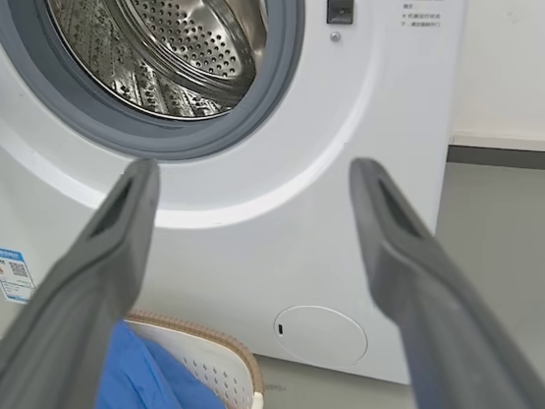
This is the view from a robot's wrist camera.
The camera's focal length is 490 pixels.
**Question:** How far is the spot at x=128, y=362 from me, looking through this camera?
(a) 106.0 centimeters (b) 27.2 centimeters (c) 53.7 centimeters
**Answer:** (c)

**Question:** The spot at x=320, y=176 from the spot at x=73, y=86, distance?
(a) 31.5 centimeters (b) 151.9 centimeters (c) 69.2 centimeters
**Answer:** (a)

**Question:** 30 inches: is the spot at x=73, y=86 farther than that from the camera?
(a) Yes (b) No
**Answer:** (b)

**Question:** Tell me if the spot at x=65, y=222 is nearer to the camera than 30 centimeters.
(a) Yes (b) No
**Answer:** (b)

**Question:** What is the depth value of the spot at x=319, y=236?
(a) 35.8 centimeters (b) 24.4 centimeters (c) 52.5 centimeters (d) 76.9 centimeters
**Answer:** (c)

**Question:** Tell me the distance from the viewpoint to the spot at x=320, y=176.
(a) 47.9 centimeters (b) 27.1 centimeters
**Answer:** (a)

